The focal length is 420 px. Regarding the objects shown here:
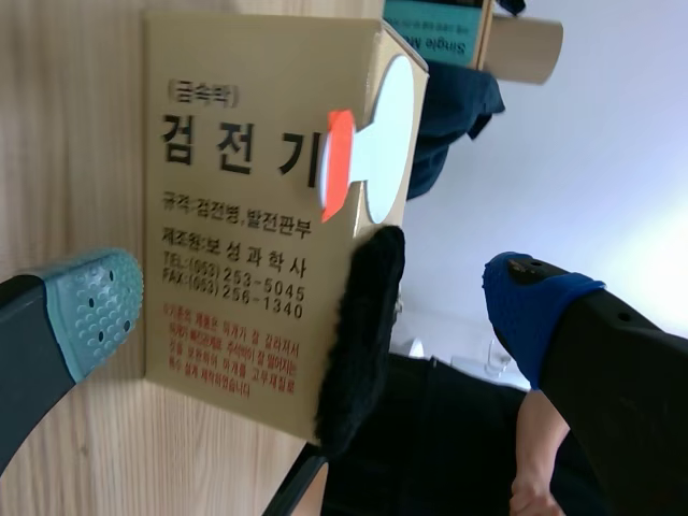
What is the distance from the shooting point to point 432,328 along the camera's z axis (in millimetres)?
2657

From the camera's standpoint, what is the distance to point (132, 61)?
177 mm

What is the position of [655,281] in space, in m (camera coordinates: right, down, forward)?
(1.163, 0.099, 1.588)

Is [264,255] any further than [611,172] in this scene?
No

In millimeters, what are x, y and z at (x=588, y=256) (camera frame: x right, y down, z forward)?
(914, 5, 1606)

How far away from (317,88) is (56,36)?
0.313 feet

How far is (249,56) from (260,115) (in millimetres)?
22

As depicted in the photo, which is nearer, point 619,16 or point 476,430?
point 476,430

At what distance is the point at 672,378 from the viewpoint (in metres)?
0.061

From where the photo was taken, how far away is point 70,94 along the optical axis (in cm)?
15.8

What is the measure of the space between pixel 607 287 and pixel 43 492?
1.963 m

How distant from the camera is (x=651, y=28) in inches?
34.42

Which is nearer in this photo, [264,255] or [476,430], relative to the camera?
[264,255]

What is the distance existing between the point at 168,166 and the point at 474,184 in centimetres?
142.8

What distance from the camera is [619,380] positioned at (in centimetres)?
7.0

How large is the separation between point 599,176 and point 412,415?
98.0 centimetres

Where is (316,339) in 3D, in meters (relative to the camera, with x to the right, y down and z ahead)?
(-0.014, 0.034, 0.172)

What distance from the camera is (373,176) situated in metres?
0.164

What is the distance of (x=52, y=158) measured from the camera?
6.20 inches

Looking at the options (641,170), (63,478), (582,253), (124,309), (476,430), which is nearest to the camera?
(124,309)

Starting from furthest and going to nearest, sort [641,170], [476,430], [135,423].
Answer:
[641,170] > [476,430] > [135,423]

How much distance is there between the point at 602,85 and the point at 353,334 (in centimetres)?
114.0

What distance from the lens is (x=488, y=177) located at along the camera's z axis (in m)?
1.441
